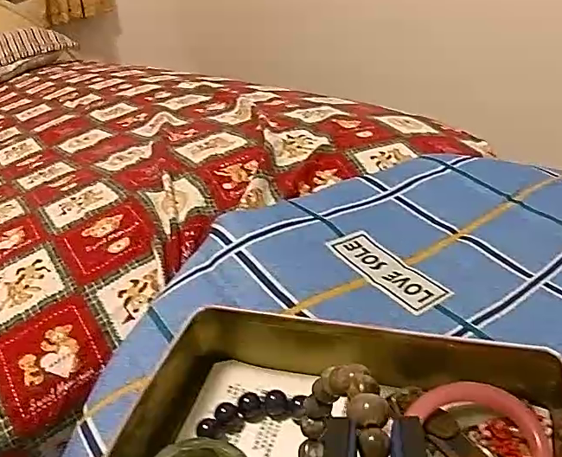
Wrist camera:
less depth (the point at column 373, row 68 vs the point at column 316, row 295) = The point at column 316, row 295.
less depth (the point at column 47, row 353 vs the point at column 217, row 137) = The point at column 47, row 353.
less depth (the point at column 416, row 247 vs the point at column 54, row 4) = The point at column 416, row 247.
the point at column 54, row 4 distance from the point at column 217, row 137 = 68.6 inches.
